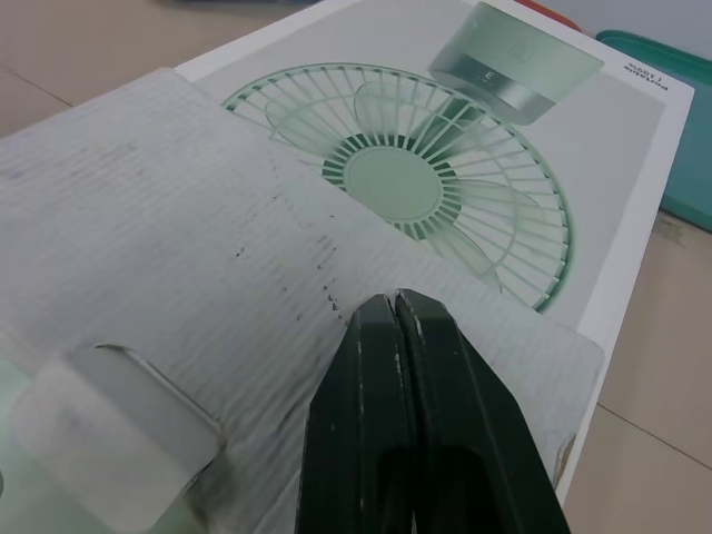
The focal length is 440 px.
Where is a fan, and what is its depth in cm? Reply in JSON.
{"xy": [412, 147], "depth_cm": 14.3}
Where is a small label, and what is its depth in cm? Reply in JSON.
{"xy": [631, 67], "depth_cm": 19.6}
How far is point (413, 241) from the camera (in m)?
0.118
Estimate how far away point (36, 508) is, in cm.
7.9
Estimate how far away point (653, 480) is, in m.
0.165
